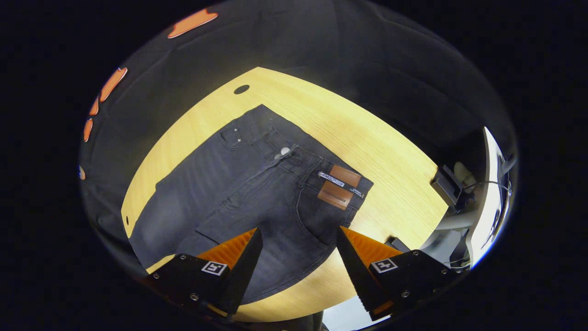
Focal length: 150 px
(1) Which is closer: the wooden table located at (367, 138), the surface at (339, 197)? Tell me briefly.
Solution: Going with the surface at (339, 197).
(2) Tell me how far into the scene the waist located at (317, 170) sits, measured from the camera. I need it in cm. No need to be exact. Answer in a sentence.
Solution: Its depth is about 23 centimetres.
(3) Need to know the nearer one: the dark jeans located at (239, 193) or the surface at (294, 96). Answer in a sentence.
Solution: The dark jeans located at (239, 193) are nearer.
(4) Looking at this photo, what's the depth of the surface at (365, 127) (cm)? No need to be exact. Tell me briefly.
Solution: Depth: 26 centimetres.
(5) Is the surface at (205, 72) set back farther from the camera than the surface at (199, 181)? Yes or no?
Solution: yes
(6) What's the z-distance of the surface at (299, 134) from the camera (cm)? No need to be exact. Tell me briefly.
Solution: Estimated at 27 centimetres.
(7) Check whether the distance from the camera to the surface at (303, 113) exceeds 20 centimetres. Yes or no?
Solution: yes
